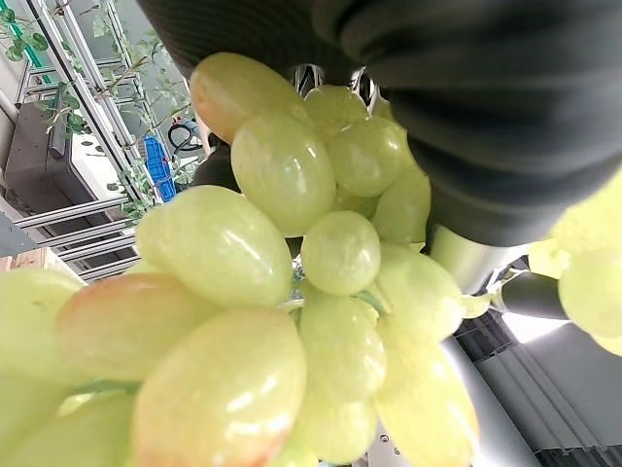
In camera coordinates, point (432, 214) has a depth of 67mm.
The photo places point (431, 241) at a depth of 70mm.
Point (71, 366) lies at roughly 53mm from the camera.
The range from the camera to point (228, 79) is 63mm.
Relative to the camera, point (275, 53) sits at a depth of 68mm.
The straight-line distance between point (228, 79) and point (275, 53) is 13mm.
